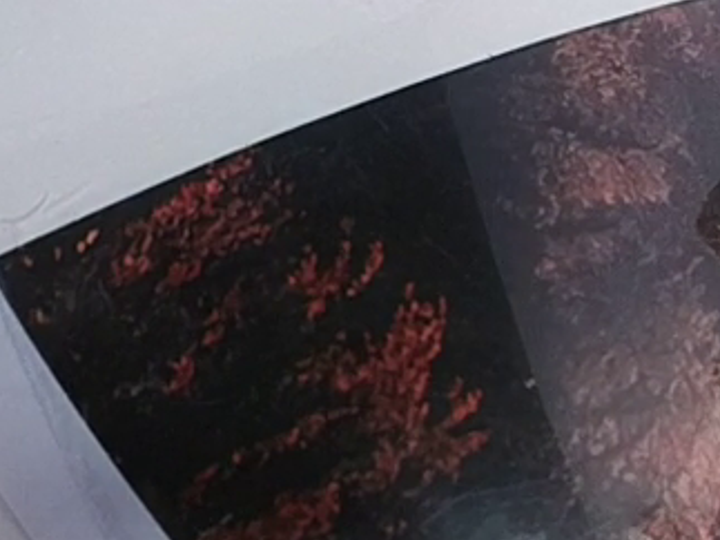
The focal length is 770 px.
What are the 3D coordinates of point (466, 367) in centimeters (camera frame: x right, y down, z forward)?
(1.9, 1.7, 13.1)

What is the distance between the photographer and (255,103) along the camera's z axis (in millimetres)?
126

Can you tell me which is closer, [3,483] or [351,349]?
[3,483]

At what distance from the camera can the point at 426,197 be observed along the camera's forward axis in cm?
13.5

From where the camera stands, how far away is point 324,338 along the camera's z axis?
122 millimetres

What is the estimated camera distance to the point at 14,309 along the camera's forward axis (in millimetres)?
106

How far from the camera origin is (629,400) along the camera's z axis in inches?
5.64

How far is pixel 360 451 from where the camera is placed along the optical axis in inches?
4.75

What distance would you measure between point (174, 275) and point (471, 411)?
55mm

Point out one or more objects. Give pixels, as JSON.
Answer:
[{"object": "clear pane", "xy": [183, 23]}]

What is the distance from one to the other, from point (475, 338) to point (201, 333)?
0.157 feet

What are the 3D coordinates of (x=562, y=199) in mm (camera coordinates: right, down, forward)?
(40, -14, 146)

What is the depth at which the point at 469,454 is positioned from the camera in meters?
0.128

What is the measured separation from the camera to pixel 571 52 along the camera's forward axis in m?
0.156

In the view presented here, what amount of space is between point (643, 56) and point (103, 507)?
0.480ft

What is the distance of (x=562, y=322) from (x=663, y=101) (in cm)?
6.3

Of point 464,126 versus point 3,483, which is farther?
point 464,126
